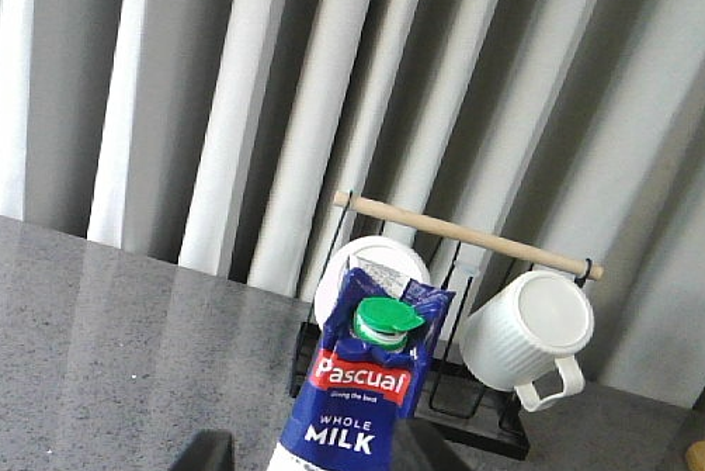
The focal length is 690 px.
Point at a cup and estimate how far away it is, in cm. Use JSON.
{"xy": [528, 333], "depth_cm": 55.7}
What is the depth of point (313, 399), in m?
0.351
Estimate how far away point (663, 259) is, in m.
0.791
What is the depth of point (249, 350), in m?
0.671
